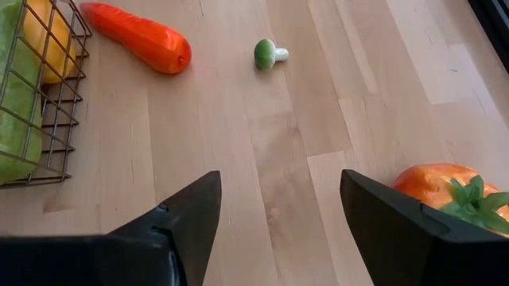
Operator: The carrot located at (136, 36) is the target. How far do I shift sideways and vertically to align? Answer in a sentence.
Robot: Pointing the fingers straight at the carrot located at (136, 36) calls for a shift of 0.126 m left and 0.066 m up.
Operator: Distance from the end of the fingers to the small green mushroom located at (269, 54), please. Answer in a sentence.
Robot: The distance separating the small green mushroom located at (269, 54) from the fingertips is 0.180 m.
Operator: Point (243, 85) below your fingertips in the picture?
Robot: No.
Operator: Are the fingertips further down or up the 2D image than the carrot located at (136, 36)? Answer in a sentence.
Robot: In the 2D image, the fingertips appear further down.
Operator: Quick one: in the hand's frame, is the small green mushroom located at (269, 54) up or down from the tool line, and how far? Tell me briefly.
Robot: Go 0.049 m up.
